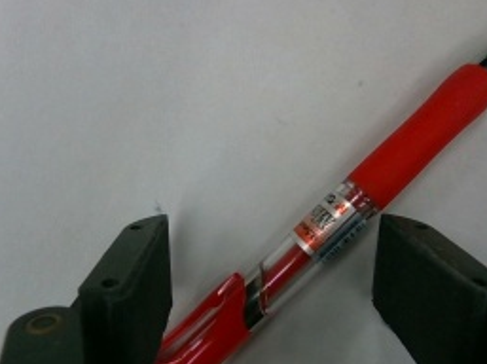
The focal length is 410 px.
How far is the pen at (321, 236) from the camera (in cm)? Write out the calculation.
Actual size ≈ 1.1 cm
Opposite edges: (305, 219), (336, 252)
Size in pixels = √((336 - 305)² + (252 - 219)²) = 45 px
Distance from the camera = focal length · actual size / size in pixels = 410 · 1.1 / 45 = 10.0 cm
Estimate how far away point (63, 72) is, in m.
0.115
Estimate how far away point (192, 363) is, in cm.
10.6
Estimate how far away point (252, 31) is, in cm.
10.9
